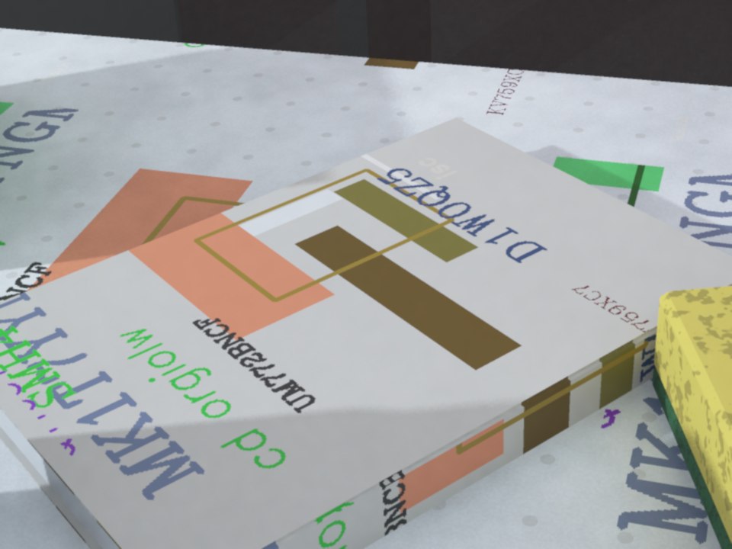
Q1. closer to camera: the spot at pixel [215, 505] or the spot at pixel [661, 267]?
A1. the spot at pixel [215, 505]

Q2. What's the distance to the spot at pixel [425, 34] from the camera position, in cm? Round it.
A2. 189cm

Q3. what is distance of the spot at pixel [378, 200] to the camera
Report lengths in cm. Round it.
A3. 41cm

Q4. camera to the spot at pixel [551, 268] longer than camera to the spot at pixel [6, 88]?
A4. no

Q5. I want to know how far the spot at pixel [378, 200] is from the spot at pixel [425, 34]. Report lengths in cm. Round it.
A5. 152cm

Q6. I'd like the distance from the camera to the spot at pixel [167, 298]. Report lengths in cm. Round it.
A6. 36cm

